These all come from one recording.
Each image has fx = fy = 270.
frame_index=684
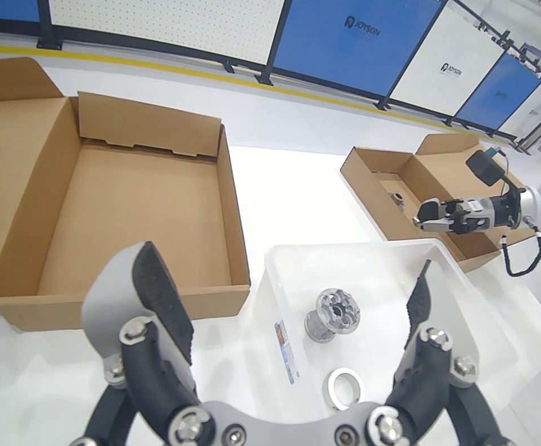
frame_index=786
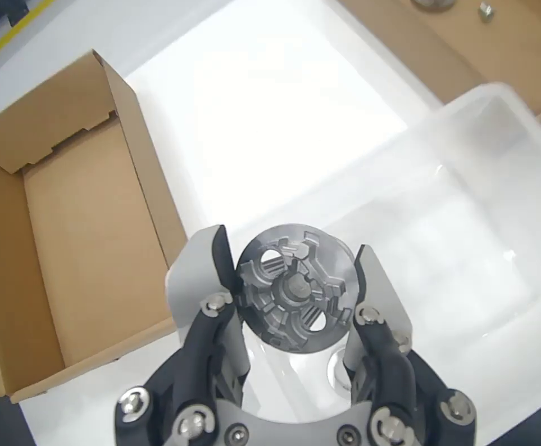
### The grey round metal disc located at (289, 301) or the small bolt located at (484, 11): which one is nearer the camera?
grey round metal disc

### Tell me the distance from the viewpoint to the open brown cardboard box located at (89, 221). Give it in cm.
34.8

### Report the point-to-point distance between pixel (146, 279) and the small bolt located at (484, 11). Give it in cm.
48.8

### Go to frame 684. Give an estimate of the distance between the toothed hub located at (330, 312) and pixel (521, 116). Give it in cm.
487.9

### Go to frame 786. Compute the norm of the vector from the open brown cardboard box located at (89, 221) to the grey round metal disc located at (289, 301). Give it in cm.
33.6

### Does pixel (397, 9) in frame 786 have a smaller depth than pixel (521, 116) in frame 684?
Yes.

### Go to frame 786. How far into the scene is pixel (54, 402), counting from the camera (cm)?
30.8

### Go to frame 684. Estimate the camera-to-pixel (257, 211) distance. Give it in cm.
46.5

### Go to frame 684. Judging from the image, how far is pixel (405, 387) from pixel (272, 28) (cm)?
231.4

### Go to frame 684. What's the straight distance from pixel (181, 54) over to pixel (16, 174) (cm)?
199.7

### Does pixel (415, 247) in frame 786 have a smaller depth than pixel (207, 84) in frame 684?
Yes.

